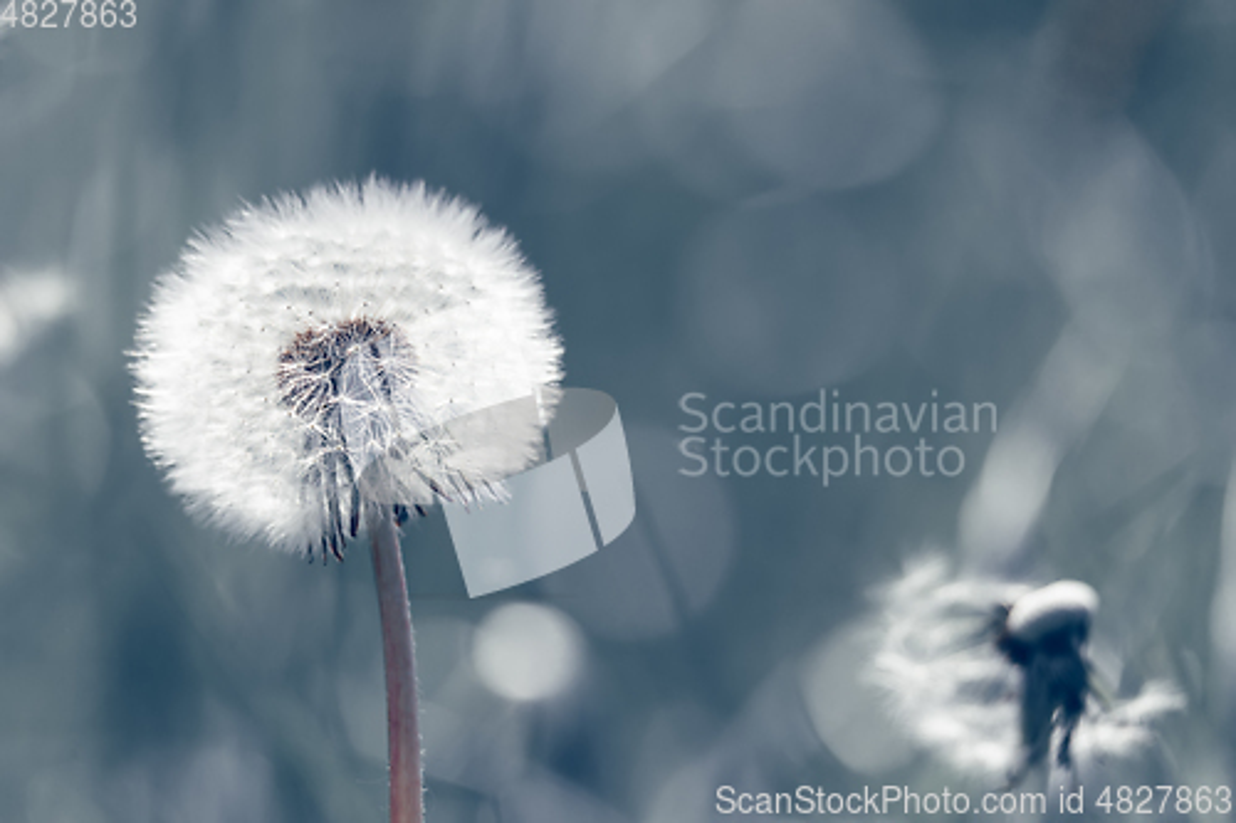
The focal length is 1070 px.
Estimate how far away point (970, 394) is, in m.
0.137
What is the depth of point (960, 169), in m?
0.137
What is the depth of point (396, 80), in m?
0.139
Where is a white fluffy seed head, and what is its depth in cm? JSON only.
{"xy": [337, 357], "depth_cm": 10.7}
